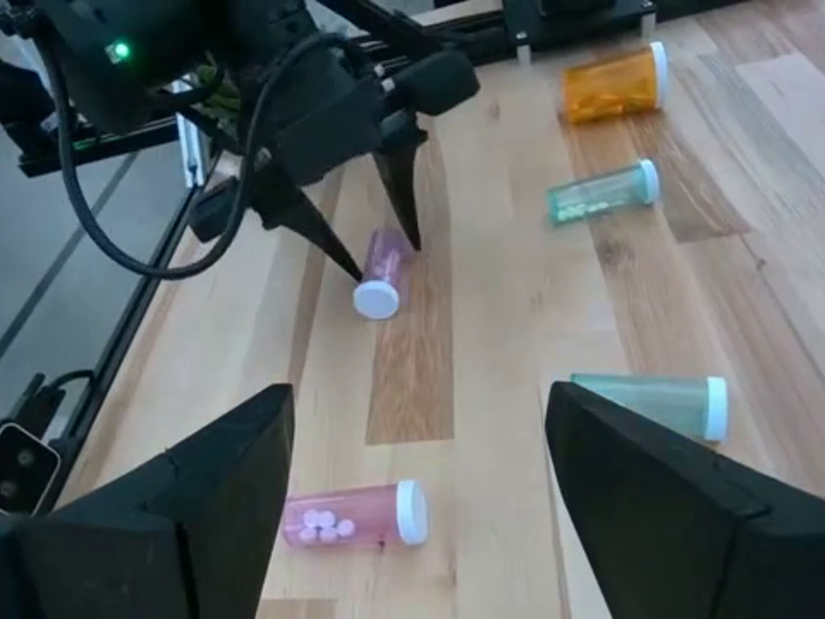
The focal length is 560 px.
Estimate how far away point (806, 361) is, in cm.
25.0
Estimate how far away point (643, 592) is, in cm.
7.6
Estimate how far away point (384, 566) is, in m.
0.24
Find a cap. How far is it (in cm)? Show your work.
Pixel: (411, 513)
Edge pixels: (412, 480), (412, 544)
Span in pixels = 544 - 480 = 64 px
Real span ≈ 2.6 cm
Depth = focal length * real span / span in pixels = 560 * 2.6 / 64 = 22.8 cm
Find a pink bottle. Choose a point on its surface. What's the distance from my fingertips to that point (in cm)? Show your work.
Where the fingertips would meet: pixel (425, 408), depth ≈ 10.9 cm
Pink bottle: pixel (366, 516), depth ≈ 24.4 cm
Forward = object depth - fingertip depth = 24.4 - 10.9 = 13.5 cm
Right of the fingertips ≈ -1.3 cm
Down from the fingertips ≈ 7.1 cm
Distance = sqrt(forward^2 + right^2 + down^2) = sqrt(13.5^2 + (-1.3)^2 + 7.1^2) = 15.3 cm
